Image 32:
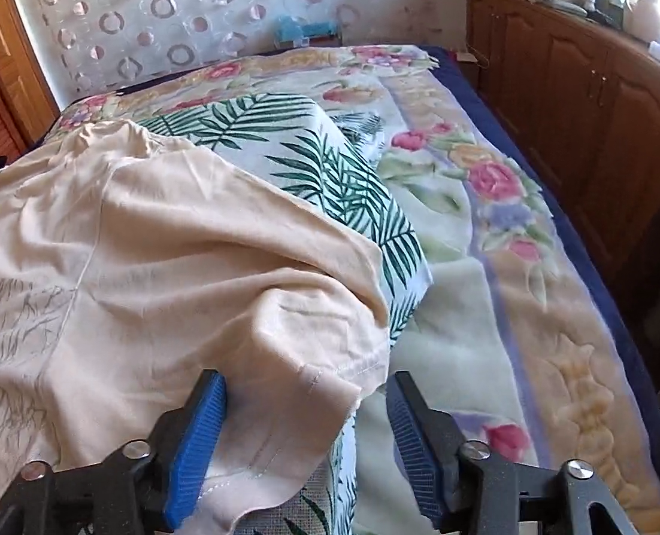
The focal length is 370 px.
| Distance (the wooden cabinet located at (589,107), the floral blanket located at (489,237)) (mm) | 901 |
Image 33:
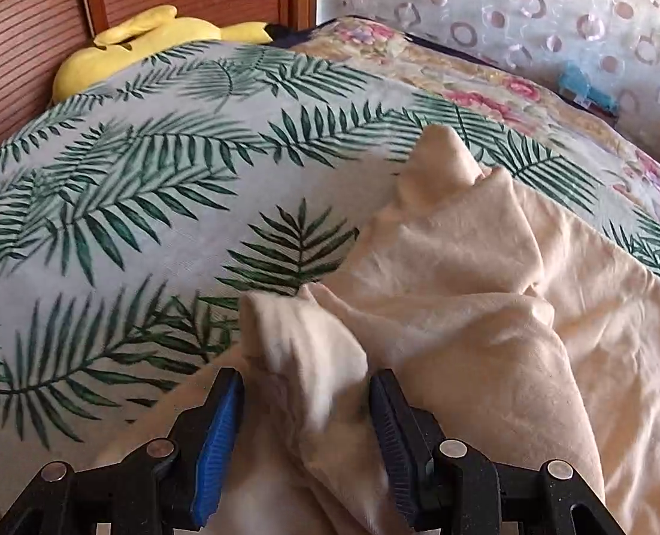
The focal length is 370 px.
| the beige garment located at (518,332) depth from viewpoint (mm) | 125 |
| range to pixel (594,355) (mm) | 145 |
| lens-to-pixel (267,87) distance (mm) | 296 |
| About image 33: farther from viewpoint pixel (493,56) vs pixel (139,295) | pixel (493,56) |
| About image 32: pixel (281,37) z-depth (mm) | 1560 |
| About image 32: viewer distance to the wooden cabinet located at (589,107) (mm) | 881 |
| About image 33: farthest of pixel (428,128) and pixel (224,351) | pixel (428,128) |
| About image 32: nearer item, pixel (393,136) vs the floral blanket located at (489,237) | floral blanket located at (489,237) |
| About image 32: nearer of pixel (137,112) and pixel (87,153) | pixel (87,153) |
